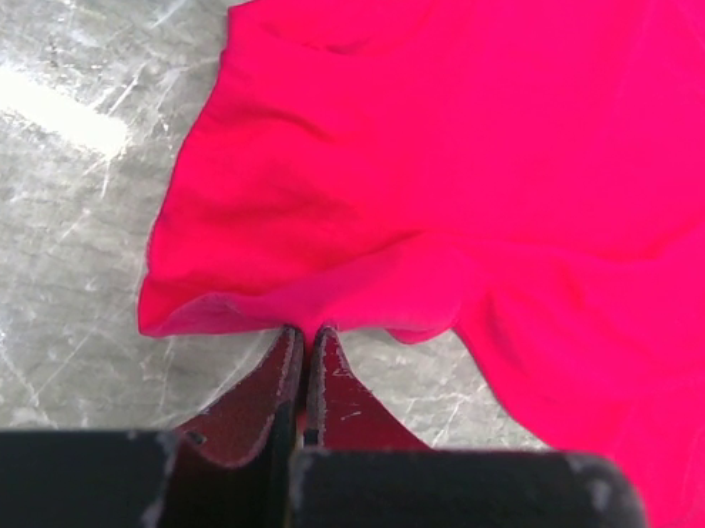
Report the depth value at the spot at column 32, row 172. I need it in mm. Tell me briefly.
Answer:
From where the picture was taken, the spot at column 32, row 172 is about 230mm away.
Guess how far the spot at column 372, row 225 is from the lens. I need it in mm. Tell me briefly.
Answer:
From where the picture was taken, the spot at column 372, row 225 is about 304mm away.
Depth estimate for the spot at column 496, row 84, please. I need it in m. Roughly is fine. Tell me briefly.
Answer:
The camera is separated from the spot at column 496, row 84 by 0.33m.
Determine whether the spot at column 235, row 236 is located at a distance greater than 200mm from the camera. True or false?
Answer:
true
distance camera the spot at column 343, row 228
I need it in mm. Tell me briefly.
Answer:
From the viewpoint of this photo, the spot at column 343, row 228 is 296mm away.
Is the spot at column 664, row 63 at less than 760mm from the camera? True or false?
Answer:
true
